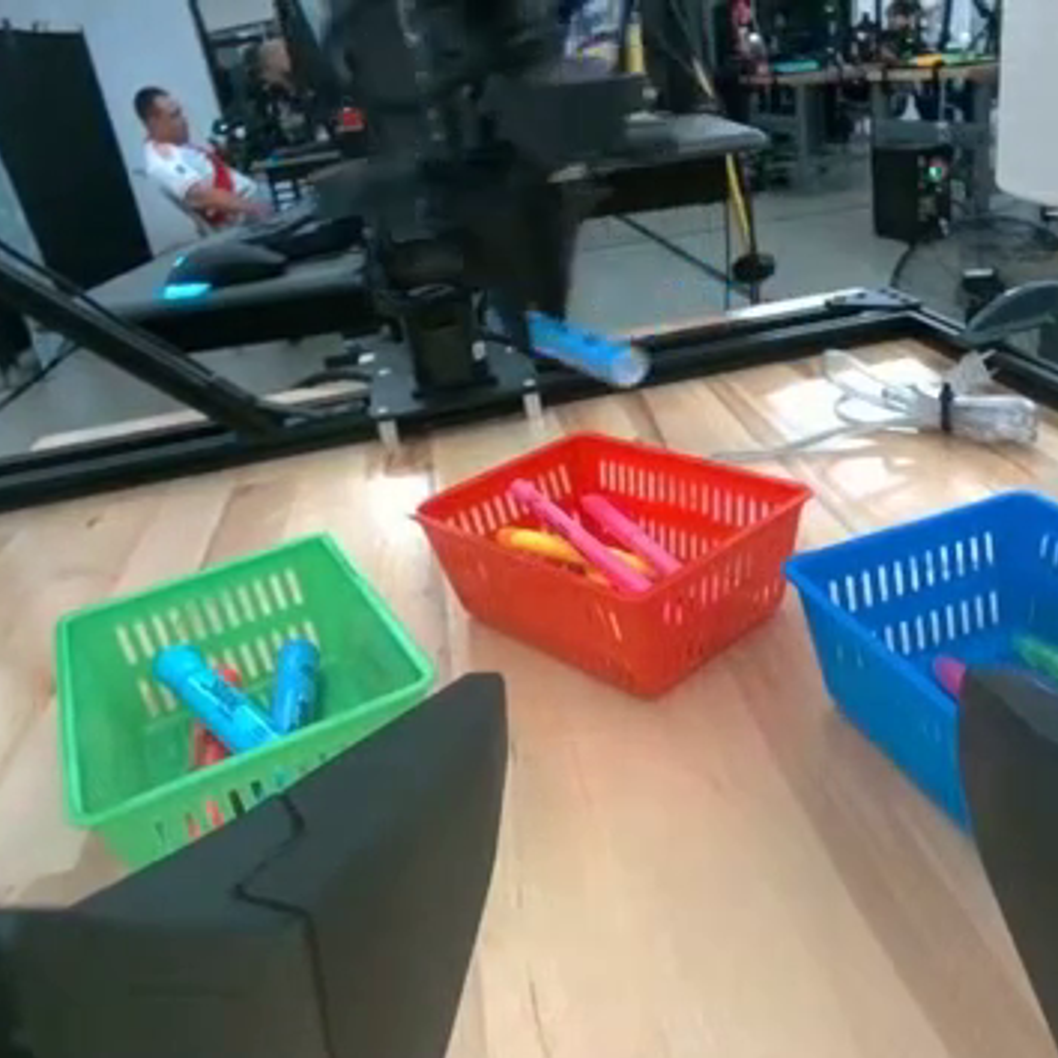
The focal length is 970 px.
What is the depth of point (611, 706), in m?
0.389
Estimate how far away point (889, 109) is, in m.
5.689
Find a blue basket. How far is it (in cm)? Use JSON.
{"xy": [1002, 569], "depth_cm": 38.7}
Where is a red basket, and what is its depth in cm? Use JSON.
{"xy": [709, 509], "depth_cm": 45.6}
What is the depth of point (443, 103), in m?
0.433
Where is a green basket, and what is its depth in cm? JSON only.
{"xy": [279, 596], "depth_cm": 42.7}
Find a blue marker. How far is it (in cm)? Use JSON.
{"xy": [219, 703], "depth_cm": 36.7}
